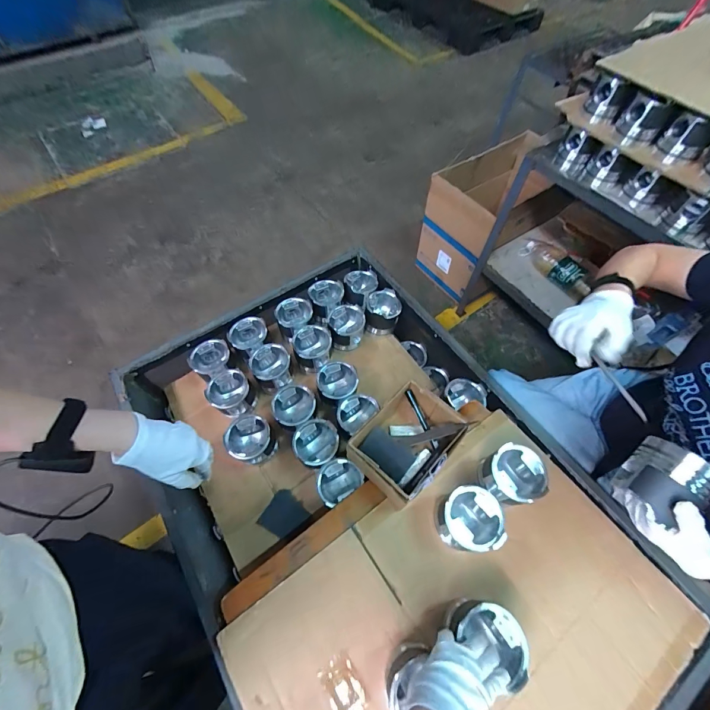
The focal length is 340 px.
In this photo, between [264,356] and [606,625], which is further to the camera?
[264,356]

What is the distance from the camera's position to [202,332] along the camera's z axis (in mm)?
867

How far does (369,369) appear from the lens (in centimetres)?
91.9

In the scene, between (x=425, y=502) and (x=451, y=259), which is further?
(x=451, y=259)

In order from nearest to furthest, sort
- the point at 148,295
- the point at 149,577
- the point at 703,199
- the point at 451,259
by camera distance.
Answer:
the point at 149,577 < the point at 703,199 < the point at 451,259 < the point at 148,295

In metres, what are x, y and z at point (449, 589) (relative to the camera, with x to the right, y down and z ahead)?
(0.162, 0.402, 0.584)

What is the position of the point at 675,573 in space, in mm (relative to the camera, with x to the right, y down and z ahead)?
(581, 396, 618)

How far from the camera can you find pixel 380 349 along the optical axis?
0.947 metres

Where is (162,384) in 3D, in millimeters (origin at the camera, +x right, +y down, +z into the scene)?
(-505, 77, 893)

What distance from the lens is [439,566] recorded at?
1.972 ft

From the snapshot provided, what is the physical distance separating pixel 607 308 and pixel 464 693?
21.69 inches

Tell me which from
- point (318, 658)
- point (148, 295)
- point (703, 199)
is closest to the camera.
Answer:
point (318, 658)

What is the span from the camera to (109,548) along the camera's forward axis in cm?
44.8

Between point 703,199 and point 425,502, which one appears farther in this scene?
point 703,199

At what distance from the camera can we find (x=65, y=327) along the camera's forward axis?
1.663 metres

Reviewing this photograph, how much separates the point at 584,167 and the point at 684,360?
0.652m

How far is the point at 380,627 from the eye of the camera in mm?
572

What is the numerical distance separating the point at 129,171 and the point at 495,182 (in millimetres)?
2149

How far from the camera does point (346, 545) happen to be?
2.076 ft

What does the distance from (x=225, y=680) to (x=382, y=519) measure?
0.345 metres

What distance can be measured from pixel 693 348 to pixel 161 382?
112.2cm

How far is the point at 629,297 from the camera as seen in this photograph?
0.548 meters

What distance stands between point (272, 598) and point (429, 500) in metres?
0.327
